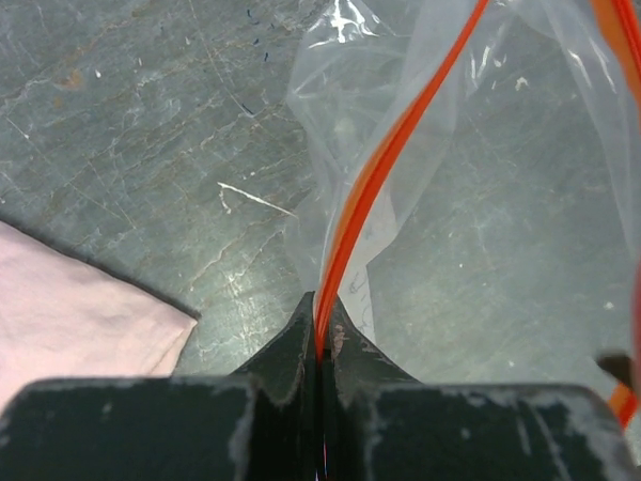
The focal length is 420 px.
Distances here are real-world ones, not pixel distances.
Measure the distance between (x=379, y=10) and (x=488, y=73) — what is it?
0.326ft

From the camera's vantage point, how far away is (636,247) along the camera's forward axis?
0.345 metres

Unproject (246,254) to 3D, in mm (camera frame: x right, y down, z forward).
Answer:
(-59, 11, 332)

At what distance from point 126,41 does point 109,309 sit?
0.203m

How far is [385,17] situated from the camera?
1.059 feet

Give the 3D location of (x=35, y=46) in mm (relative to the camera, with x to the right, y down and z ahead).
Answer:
(-214, -146, 315)

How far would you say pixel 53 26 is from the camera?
314 millimetres

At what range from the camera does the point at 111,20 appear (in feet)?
1.035

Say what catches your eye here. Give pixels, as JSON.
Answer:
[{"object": "clear bag", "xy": [534, 182]}]

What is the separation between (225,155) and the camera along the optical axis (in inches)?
12.84

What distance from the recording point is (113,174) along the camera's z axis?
1.062 ft

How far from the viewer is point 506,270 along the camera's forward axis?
34.2 centimetres

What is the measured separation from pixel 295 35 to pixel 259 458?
33.5cm

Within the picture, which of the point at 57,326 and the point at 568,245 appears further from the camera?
the point at 568,245

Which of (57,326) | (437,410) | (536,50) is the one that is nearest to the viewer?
(437,410)

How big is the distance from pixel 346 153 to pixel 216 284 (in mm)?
147

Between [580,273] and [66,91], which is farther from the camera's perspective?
[580,273]

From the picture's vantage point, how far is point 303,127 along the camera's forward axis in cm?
32.7
